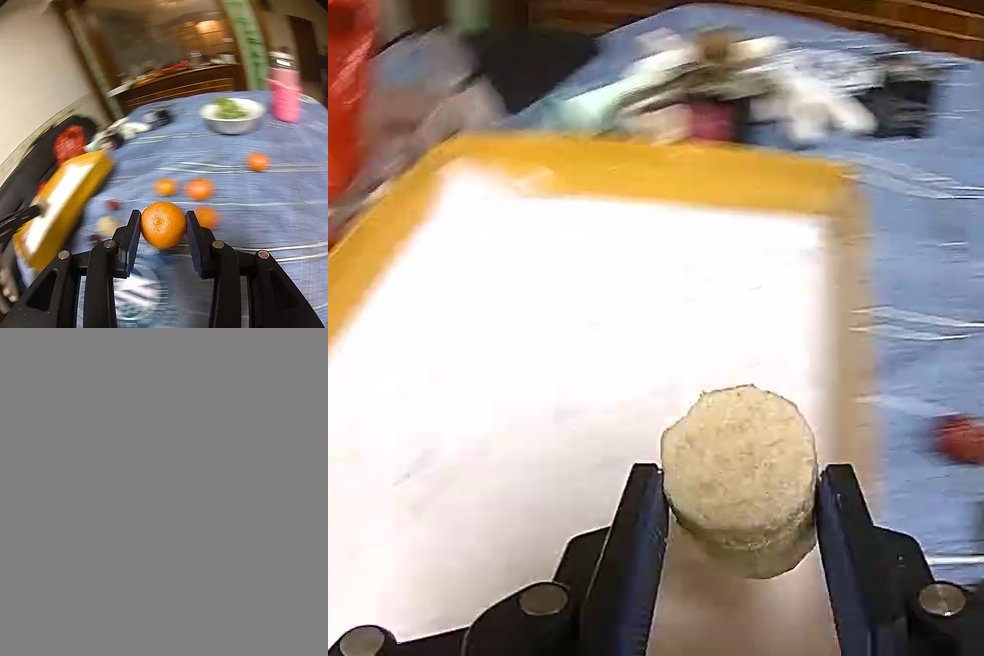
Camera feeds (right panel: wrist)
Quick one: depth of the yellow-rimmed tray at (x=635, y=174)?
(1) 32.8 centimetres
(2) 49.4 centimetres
1
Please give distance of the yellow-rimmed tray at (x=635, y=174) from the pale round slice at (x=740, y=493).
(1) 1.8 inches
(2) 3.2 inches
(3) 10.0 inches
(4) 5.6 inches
3
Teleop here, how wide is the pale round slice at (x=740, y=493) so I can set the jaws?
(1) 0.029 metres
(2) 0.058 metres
1
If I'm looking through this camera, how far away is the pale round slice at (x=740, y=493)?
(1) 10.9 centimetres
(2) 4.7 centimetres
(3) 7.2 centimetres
1
